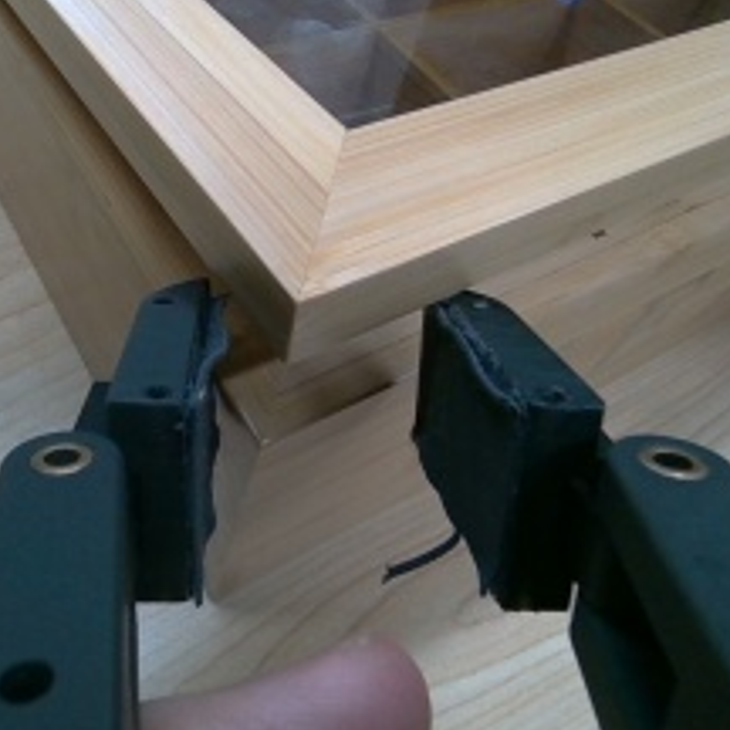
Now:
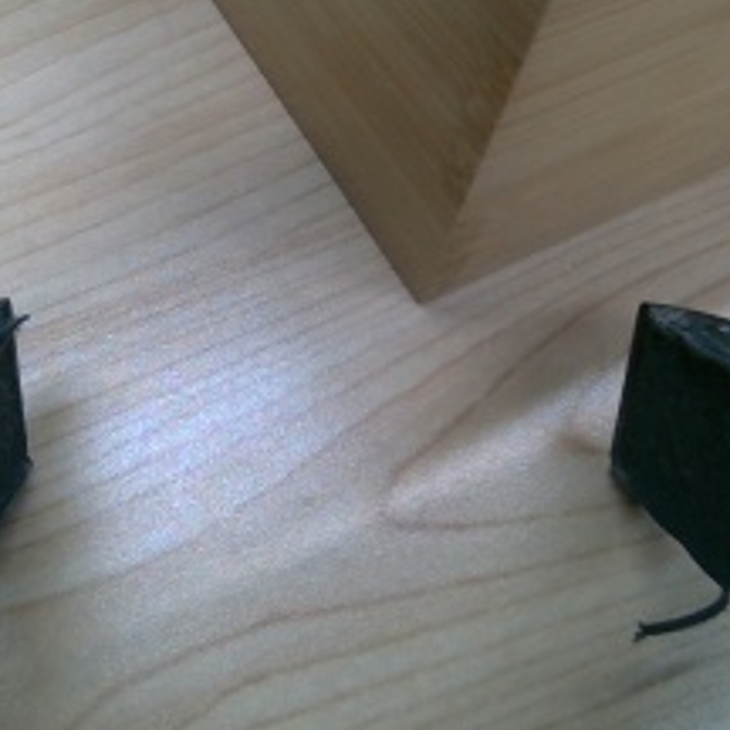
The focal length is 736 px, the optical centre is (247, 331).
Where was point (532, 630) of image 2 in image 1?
out of view
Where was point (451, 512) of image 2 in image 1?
out of view
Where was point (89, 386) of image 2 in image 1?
out of view
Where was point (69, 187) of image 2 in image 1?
out of view
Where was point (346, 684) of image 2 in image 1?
out of view
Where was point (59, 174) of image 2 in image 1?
out of view
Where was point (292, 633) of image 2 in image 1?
out of view
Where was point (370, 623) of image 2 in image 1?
out of view
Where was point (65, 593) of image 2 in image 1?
out of view
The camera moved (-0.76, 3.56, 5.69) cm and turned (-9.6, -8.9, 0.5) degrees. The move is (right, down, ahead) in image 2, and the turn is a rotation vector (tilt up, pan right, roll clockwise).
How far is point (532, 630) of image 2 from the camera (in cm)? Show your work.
In image 1: out of view, so can't triangulate
Depth ≈ 9.0 cm
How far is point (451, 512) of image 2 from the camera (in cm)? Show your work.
In image 1: out of view, so can't triangulate
Depth ≈ 9.6 cm
